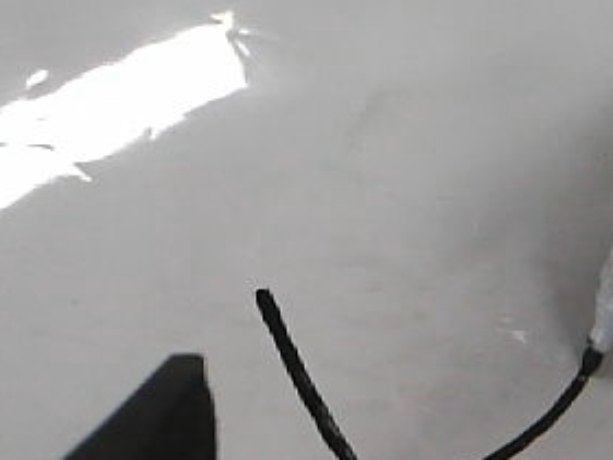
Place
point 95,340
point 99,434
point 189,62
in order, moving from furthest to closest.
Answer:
point 189,62 > point 95,340 > point 99,434

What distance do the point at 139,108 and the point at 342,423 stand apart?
0.289ft

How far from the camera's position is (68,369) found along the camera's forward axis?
0.231 metres

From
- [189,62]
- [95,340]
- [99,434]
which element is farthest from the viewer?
[189,62]

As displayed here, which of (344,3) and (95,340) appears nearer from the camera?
(95,340)

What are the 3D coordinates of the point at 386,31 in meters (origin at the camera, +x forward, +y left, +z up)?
(0.297, -0.022, 0.055)

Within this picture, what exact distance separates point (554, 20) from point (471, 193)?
73 mm

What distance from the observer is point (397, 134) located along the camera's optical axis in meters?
0.282

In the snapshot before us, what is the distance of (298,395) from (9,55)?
10.2cm

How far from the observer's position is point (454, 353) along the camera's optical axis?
0.851 ft

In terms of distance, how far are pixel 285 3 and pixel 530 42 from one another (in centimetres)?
7.6

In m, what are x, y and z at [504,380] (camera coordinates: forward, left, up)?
(0.261, -0.048, -0.036)

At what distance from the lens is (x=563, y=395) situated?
0.861 ft

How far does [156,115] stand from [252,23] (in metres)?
0.040

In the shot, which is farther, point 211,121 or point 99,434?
point 211,121

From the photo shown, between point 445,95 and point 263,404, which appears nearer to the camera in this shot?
point 263,404

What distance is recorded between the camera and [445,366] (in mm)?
257

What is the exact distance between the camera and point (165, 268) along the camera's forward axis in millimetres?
247

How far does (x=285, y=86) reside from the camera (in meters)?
0.278

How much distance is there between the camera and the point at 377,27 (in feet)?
0.974

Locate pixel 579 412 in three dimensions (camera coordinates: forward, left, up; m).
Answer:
(0.263, -0.066, -0.045)

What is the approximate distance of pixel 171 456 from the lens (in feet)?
0.328

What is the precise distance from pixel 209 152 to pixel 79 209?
0.034 meters
